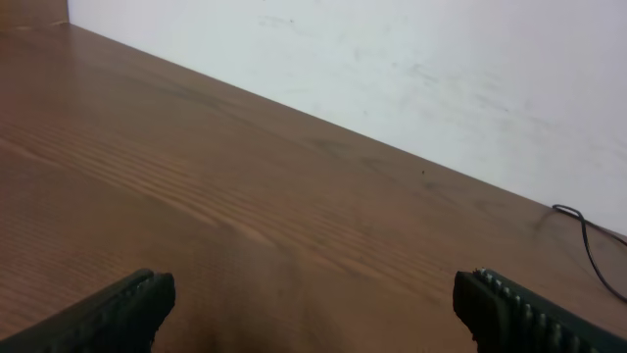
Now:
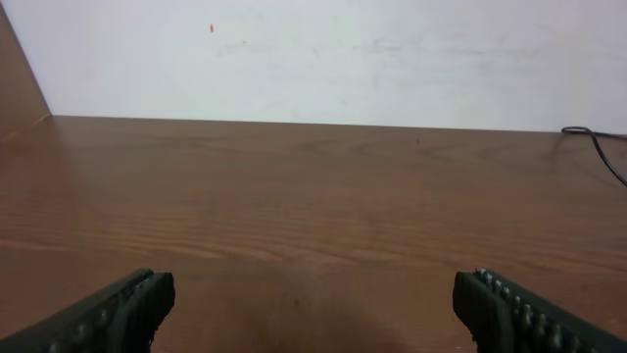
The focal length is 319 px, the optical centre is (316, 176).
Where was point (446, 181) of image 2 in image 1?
[441, 219]
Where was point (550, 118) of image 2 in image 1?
[545, 191]
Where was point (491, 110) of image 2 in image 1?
[497, 166]
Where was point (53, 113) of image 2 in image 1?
[71, 21]
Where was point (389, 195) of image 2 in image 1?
[387, 215]
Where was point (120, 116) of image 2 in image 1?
[140, 49]
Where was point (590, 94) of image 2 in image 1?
[587, 182]
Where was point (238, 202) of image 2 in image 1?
[242, 175]
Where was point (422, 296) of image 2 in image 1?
[399, 322]
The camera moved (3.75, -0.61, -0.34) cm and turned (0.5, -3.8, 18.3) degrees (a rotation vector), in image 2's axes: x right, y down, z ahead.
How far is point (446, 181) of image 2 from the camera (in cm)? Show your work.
Same point in image 1: (441, 219)
Lens distortion: small
With the camera's turn undone = (441, 219) rotated by (-0.5, 3.8, -18.3) degrees = (474, 177)
Parallax in x = 474 - 446 = 28 px
Pixels from centre = 474 - 316 = 158 px
Depth = (focal length * move right - pixels from centre * move ahead) / parallax = (319 * 3.75 - 158 * (-0.34)) / 28 = (1196.25 - (-53.72)) / 28 = 1249.97 / 28 = 44.6 cm
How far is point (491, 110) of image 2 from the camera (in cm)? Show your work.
Same point in image 1: (497, 166)
Lens distortion: small
With the camera's turn undone = (497, 166) rotated by (-0.5, 3.8, -18.3) degrees = (513, 106)
Parallax in x = 513 - 491 = 22 px
Pixels from centre = 513 - 316 = 197 px
Depth = (focal length * move right - pixels from centre * move ahead) / parallax = (319 * 3.75 - 197 * (-0.34)) / 22 = (1196.25 - (-66.98)) / 22 = 1263.23 / 22 = 57.4 cm
